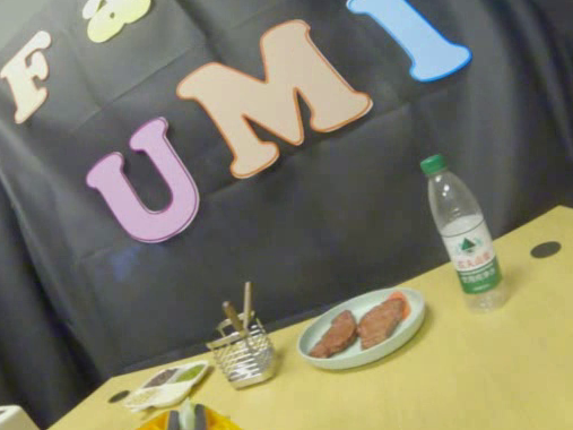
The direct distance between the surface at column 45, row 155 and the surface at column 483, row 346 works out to 1261 millimetres.
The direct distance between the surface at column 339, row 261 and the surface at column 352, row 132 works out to 338 millimetres.
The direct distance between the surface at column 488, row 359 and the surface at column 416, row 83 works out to 674 millimetres.
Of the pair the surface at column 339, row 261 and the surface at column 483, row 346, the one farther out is the surface at column 339, row 261.
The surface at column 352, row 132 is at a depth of 825 millimetres.
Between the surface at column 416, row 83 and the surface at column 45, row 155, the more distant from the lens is the surface at column 45, row 155.
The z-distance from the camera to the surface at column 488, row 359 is 353 millimetres.
